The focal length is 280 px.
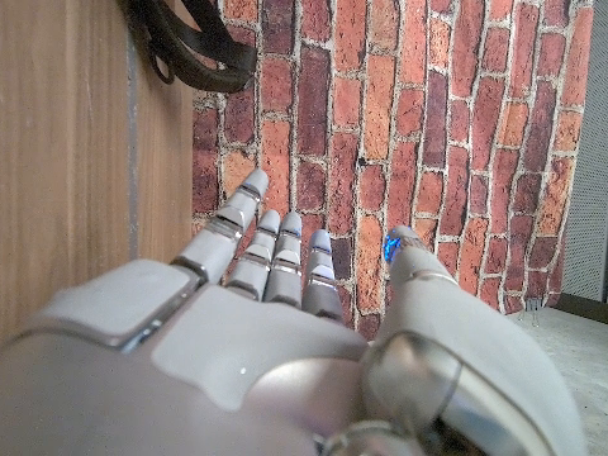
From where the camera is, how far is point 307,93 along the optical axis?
550mm

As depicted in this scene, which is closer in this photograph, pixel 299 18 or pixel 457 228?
pixel 299 18

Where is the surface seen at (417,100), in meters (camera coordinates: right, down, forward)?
(0.237, -0.245, 0.589)

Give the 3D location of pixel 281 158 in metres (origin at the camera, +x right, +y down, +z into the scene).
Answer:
(-0.043, -0.124, 0.556)

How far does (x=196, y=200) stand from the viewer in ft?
1.732

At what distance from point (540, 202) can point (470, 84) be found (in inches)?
12.61

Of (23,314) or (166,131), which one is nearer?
(23,314)

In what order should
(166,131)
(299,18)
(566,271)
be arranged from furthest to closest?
(566,271) > (299,18) > (166,131)

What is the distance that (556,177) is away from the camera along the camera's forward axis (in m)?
0.665

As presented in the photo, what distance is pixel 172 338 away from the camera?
6.1cm

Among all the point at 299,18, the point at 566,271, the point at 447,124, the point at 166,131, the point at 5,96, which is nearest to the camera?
the point at 5,96

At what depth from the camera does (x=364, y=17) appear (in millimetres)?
552

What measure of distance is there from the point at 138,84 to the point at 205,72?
6.8cm

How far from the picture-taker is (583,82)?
0.636m

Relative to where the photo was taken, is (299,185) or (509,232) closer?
(299,185)

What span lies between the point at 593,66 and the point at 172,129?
1.643m

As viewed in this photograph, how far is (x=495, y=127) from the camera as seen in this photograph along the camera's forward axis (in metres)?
0.638

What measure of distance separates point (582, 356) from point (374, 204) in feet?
2.672

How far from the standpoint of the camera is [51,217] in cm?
15.5

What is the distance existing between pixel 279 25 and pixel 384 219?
0.403 meters

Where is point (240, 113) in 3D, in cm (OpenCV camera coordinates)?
(-11.8, -19.6, 53.3)

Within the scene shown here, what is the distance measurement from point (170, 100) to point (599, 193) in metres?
1.572

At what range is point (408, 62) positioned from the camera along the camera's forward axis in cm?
57.7
